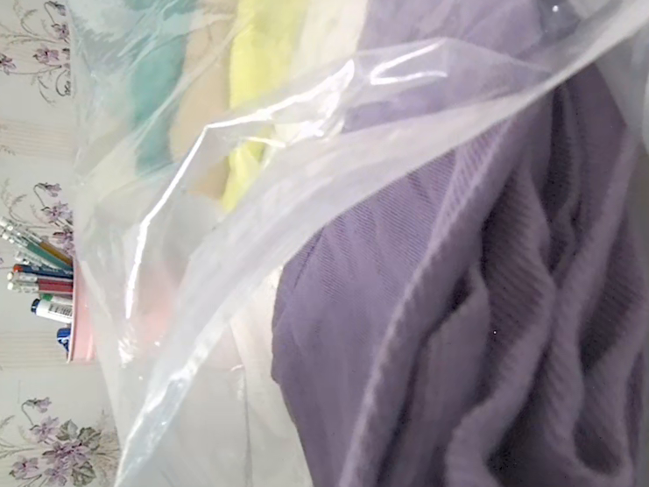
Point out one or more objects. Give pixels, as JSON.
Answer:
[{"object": "vacuum bag", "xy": [204, 265]}]

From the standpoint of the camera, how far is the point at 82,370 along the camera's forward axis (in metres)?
0.757

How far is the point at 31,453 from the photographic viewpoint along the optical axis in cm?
72.4

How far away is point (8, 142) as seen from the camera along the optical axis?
787mm

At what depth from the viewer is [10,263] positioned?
0.758 meters
